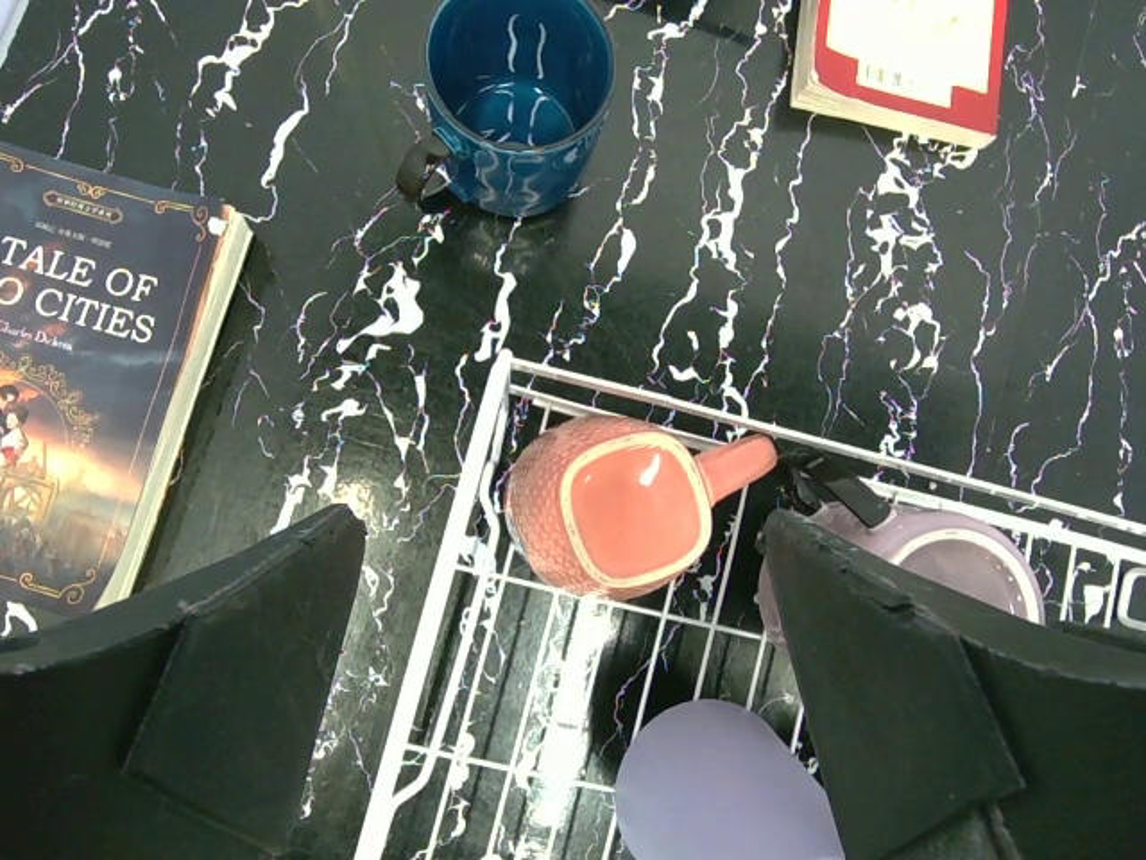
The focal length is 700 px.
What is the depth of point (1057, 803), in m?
0.064
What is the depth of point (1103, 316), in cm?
43.2
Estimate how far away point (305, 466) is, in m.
0.364
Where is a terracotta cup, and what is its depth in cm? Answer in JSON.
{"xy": [611, 500], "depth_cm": 23.4}
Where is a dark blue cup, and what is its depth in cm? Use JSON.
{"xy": [520, 70], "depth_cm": 37.3}
